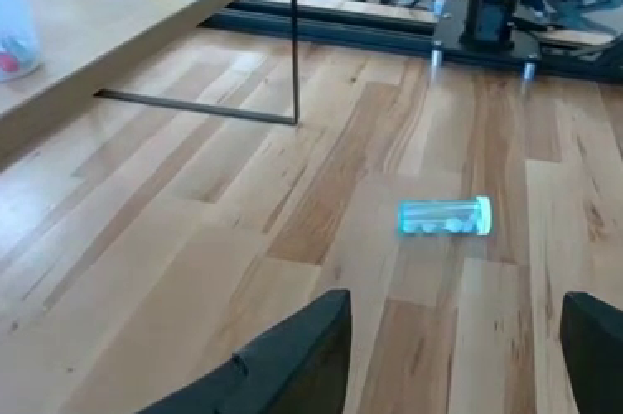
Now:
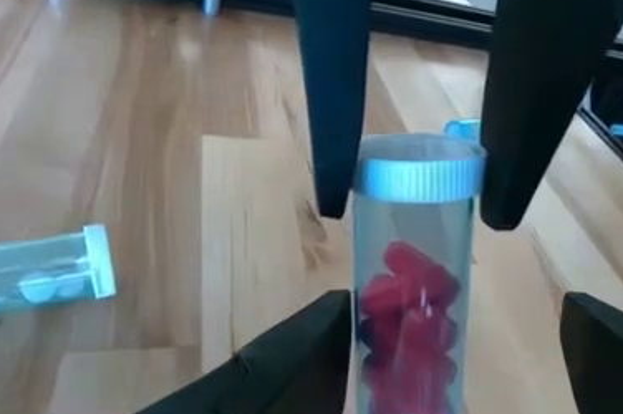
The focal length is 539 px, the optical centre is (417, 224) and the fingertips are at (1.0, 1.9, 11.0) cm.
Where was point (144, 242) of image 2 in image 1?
[498, 212]
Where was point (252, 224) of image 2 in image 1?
[557, 211]
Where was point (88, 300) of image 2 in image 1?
[474, 235]
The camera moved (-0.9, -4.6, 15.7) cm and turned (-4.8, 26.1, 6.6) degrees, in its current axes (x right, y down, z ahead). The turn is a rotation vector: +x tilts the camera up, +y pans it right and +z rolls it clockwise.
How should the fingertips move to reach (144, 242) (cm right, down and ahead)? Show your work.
Match in image 1: (498, 212)
Lens distortion: small
With the camera's turn undone = (498, 212) rotated by (4.8, -26.1, -6.6) degrees = (242, 170)
Disparity in x = 242 - 144 = 98 px
Pixels from centre = 242 - 417 = -175 px
Depth = (focal length * move right - pixels from centre * move ahead) / disparity = (539 * (-0.9) - (-175) * 15.7) / 98 = (-485.1 - (-2747.5)) / 98 = 2262.4 / 98 = 23.1 cm
Right of the camera = (x - centre x) * depth / focal length = (144 - 417) * 23.1 / 539 = -11.7 cm
Down from the camera = (y - centre y) * depth / focal length = (242 - 224) * 23.1 / 539 = 0.8 cm
From the fingertips = (right, down, depth) - fingertips = (-11.7, 0.8, 23.1) - (1.0, 1.9, 11.0) = (-12.7, -1.1, 12.1) cm
If I closed now, would that point be between the fingertips? no
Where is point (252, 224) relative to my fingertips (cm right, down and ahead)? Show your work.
Match in image 1: (557, 211)
Lens distortion: small
With the camera's turn undone = (557, 211) rotated by (4.8, -26.1, -6.6) degrees = (302, 164)
Disparity in y = 164 - 224 = -60 px
Pixels from centre = 164 - 224 = -60 px
Depth = (focal length * move down - pixels from centre * move ahead) / disparity = (539 * (-4.6) - (-60) * 15.7) / (-60) = (-2479.4 - (-942)) / (-60) = -1537.4 / (-60) = 25.6 cm
Right of the camera = (x - centre x) * depth / focal length = (252 - 417) * 25.6 / 539 = -7.8 cm
Down from the camera = (y - centre y) * depth / focal length = (224 - 224) * 25.6 / 539 = 0.0 cm
From the fingertips = (right, down, depth) - fingertips = (-7.8, 0.0, 25.6) - (1.0, 1.9, 11.0) = (-8.8, -1.9, 14.6) cm
If I closed now, would that point be between the fingertips? no
